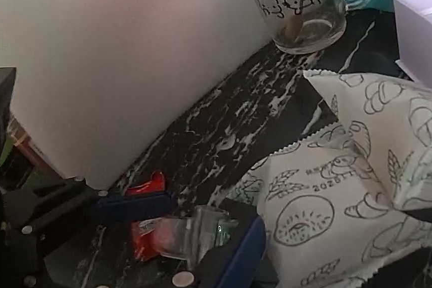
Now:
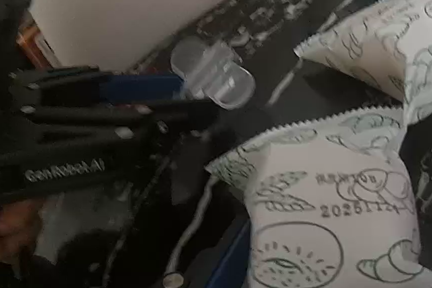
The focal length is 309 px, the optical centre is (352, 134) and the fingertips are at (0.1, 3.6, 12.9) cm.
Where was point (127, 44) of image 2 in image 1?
[118, 146]
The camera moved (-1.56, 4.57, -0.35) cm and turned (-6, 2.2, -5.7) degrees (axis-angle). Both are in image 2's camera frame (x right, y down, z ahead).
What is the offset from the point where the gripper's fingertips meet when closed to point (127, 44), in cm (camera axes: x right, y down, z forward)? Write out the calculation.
Match in image 1: (118, 146)
Lens distortion: too large to triangulate
Depth by eye ≈ 21.0 cm
Right of the camera ≈ -19.8 cm
Down from the camera ≈ -7.8 cm
From the fingertips = (right, down, depth) − fingertips = (-19.8, -7.8, 21.0) − (0.1, 3.6, 12.9) = (-19.9, -11.4, 8.1) cm
Between the fingers? no
